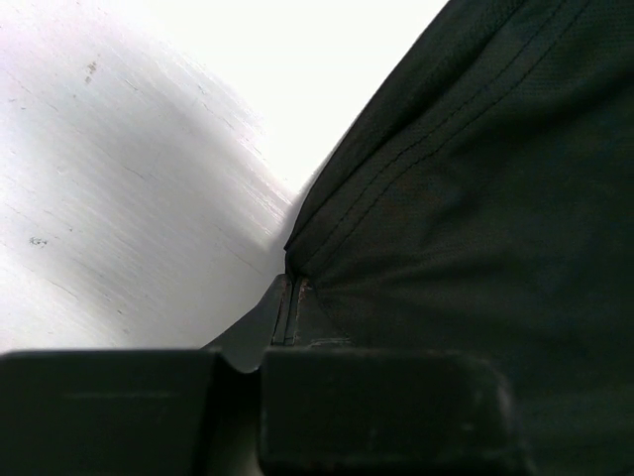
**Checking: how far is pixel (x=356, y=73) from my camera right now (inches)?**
5.2

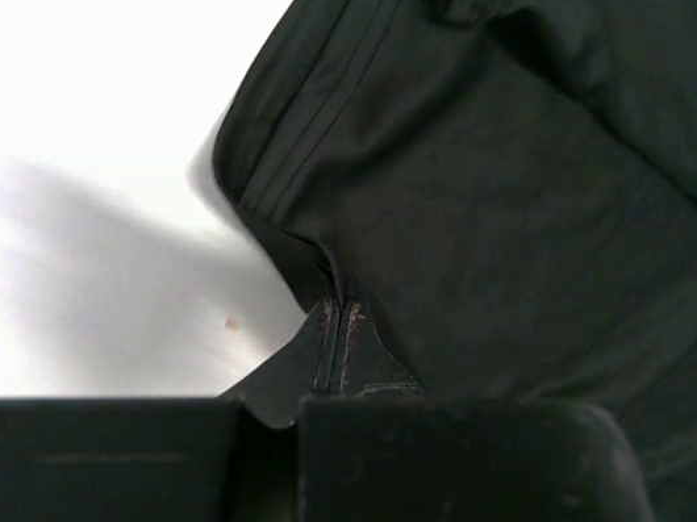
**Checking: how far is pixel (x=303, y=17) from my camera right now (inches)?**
7.4

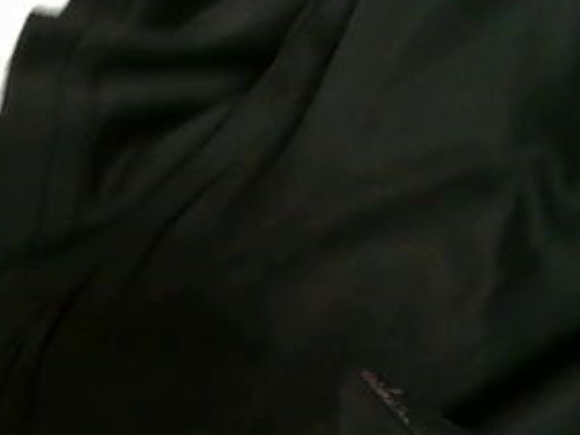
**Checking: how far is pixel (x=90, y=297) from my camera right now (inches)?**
7.1

